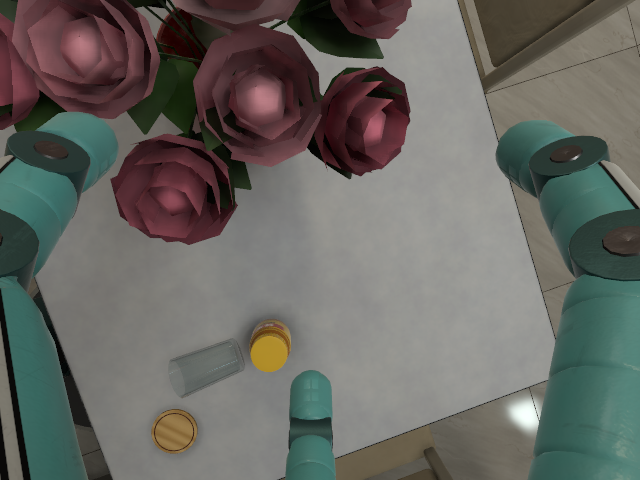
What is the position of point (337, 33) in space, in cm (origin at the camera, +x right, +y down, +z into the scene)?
(1.6, -18.5, 35.5)

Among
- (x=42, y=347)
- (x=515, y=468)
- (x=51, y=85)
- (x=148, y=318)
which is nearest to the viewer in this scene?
(x=42, y=347)

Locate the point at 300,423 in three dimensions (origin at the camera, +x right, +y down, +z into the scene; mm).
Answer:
(-8, 74, 159)

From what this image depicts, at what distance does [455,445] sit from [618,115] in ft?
4.73

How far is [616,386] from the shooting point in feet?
0.17

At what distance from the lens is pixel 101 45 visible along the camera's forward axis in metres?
0.22

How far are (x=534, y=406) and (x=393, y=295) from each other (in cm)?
124.6

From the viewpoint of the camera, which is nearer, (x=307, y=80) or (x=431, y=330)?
(x=307, y=80)

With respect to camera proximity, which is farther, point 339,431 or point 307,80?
point 339,431

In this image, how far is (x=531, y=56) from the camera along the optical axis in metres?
0.83

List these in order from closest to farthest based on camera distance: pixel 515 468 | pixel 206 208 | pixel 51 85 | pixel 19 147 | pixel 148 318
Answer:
pixel 19 147
pixel 51 85
pixel 206 208
pixel 148 318
pixel 515 468

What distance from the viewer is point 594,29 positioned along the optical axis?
4.985 feet

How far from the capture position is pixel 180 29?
1.625 feet

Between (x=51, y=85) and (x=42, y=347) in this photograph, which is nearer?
(x=42, y=347)

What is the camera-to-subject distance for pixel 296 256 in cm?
71.1

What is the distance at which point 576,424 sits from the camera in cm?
5.2

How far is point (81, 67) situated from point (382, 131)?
21.7cm

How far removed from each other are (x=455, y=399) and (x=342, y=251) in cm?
35.5

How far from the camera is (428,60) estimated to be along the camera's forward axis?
0.71 meters

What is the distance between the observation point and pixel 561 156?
0.10 m

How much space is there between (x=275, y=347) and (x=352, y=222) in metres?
0.26

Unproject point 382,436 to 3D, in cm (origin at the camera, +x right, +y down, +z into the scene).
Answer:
(11.7, 36.7, 74.0)

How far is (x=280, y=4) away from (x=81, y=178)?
8.77 inches
